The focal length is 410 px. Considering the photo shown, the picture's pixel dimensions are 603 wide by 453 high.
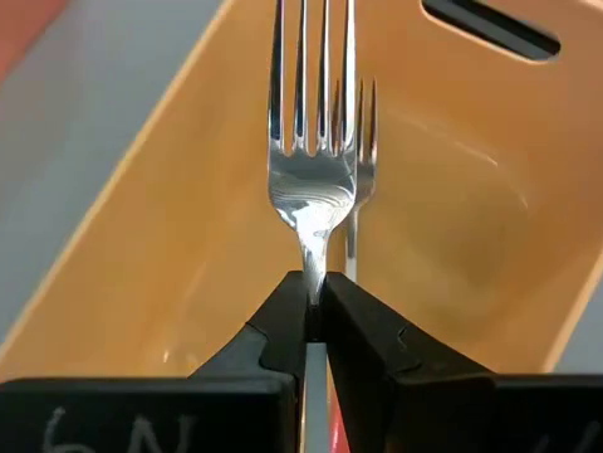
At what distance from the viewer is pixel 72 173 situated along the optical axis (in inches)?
8.04

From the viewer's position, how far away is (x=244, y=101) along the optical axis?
0.152 m

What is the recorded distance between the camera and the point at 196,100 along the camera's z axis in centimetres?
12.9

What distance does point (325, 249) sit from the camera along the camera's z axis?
11.5 centimetres

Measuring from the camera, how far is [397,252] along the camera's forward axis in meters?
0.183

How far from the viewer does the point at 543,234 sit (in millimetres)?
170

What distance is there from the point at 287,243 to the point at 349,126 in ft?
0.264

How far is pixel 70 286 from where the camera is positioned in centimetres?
11.1

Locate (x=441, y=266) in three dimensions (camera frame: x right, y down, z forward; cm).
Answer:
(6.1, 1.7, 18.1)

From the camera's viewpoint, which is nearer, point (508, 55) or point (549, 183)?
point (508, 55)

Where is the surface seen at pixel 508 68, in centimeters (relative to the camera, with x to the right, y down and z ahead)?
(7.3, -5.6, 14.6)

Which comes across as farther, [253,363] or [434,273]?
[434,273]

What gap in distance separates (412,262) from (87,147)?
172 millimetres

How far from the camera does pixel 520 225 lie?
0.179 m

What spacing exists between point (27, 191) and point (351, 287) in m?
0.191

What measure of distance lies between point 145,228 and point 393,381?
0.330 ft

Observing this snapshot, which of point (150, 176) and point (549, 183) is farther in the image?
point (549, 183)

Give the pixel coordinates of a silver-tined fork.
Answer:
(312, 186)
